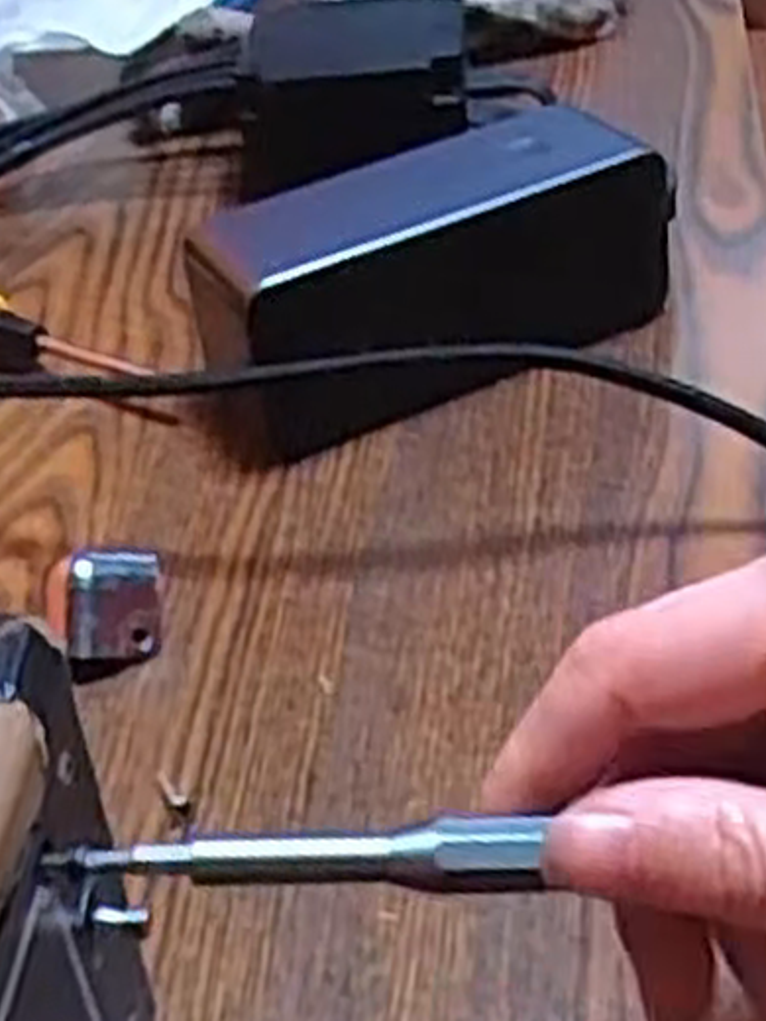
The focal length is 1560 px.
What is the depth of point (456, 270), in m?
0.42
